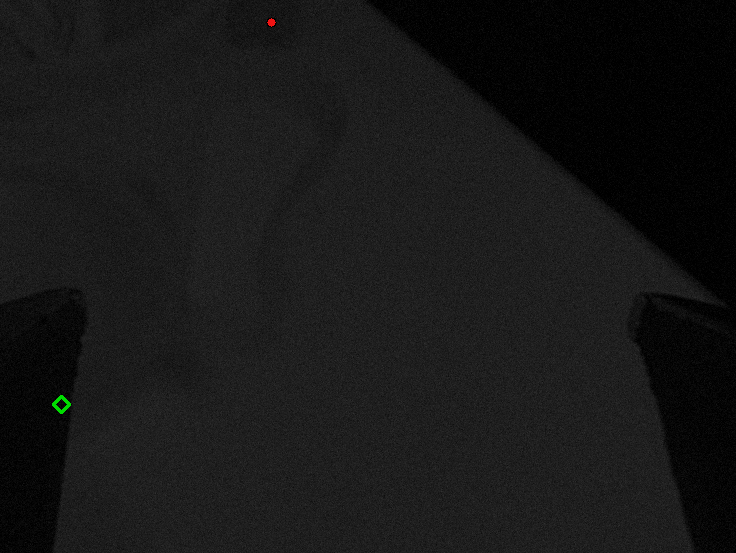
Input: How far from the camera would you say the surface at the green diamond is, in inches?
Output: 3.5 in.
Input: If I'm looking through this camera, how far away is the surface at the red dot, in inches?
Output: 13.5 in.
